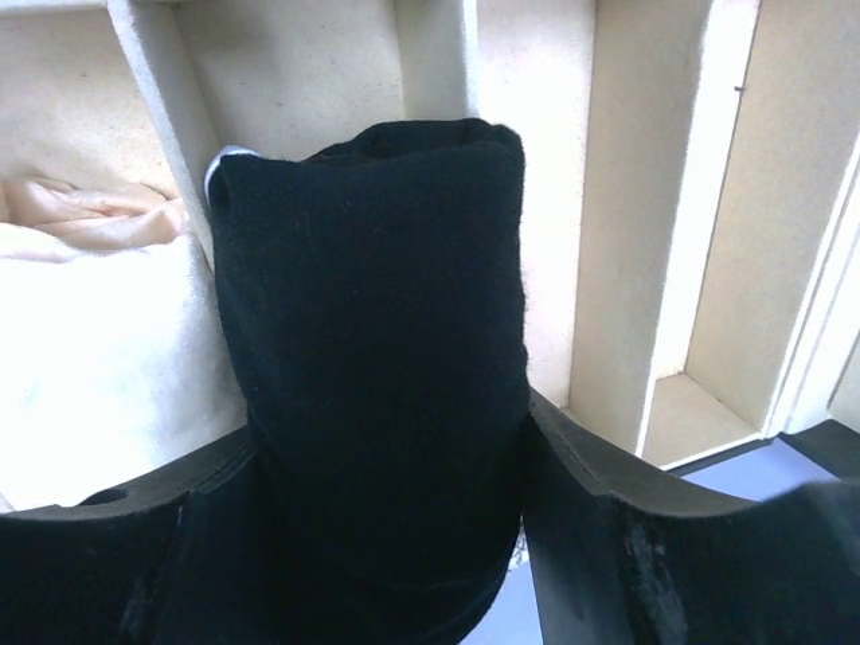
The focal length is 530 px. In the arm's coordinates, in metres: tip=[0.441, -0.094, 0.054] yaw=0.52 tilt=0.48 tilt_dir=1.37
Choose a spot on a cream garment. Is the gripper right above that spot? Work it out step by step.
Cream garment: at (117, 382)
Going straight down, the gripper lands at: (412, 394)
Gap right in the picture ≈ -0.065 m
Gap up in the picture ≈ 0.029 m
Picture right, in the arm's axes = (cos(yaw), sin(yaw)) = (cos(0.52), sin(0.52)) = (0.868, 0.497)
Picture up, in the arm's axes = (-sin(yaw), cos(yaw)) = (-0.497, 0.868)
Move = gap right × picture right + gap up × picture up = -0.065 × (0.868, 0.497) + 0.029 × (-0.497, 0.868) = (-0.071, -0.007) m
Goal = tip + move = (0.441, -0.094) + (-0.071, -0.007) = (0.370, -0.101) m
Length of the move = √((-0.071)² + (-0.007)²) = 0.071 m
Lined up (within 0.02 m)? 0.071 ≥ 0.02, so no
